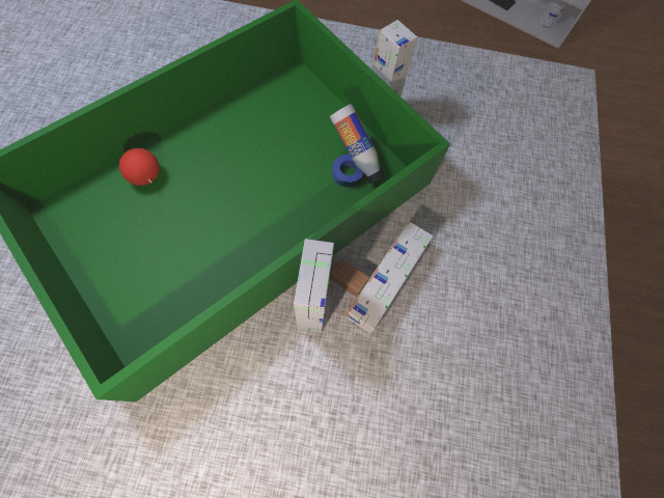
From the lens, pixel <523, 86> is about 85.3 cm away.
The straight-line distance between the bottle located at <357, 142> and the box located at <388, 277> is 23.4 cm.
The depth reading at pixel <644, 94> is 173.5 cm.
